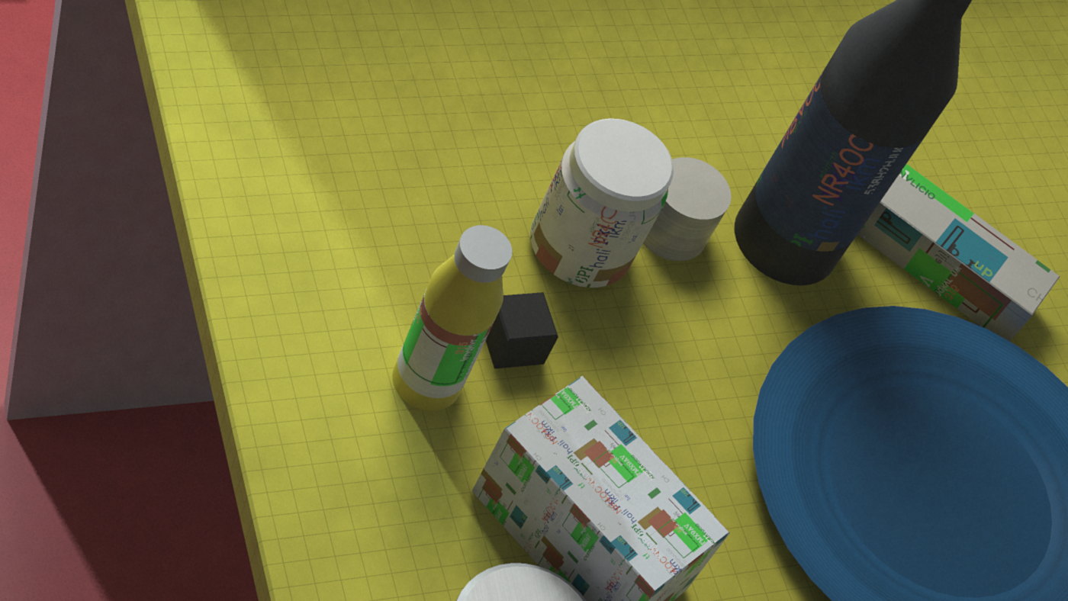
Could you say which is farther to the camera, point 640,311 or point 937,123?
point 937,123

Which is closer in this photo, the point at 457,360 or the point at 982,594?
the point at 457,360

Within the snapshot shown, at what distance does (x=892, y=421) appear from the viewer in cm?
127.2

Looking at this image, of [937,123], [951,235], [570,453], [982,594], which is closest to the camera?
[570,453]

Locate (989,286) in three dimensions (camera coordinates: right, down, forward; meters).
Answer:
(0.308, -0.010, 1.321)

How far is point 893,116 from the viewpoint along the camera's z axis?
1.181 metres

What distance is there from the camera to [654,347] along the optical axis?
4.122 ft

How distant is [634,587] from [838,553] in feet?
0.570

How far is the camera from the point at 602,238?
48.01 inches

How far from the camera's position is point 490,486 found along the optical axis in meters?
1.138

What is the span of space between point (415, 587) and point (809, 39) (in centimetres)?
57.5

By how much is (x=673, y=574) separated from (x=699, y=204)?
29.4cm

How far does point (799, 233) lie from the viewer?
4.194 feet

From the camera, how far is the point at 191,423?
2.061 metres

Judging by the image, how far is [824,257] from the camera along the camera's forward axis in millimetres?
1298

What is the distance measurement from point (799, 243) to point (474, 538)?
31.0cm

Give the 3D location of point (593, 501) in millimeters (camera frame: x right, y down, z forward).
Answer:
(33, 112, 1087)
